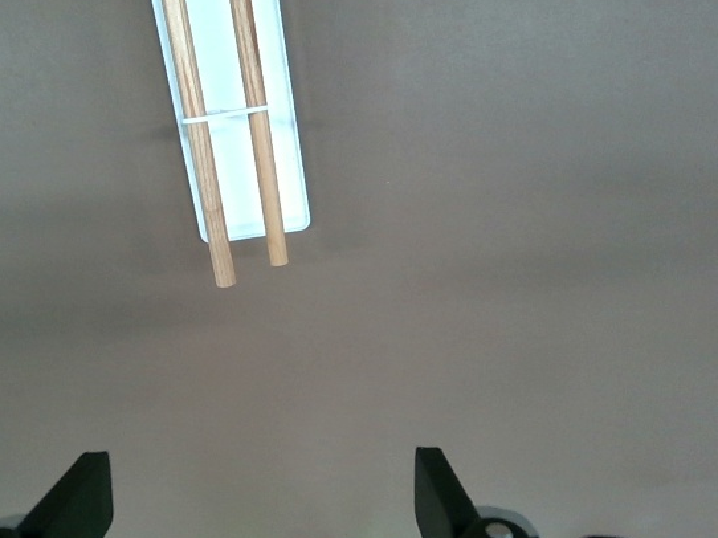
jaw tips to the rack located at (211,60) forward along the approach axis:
30.7cm.
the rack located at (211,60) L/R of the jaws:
Left.
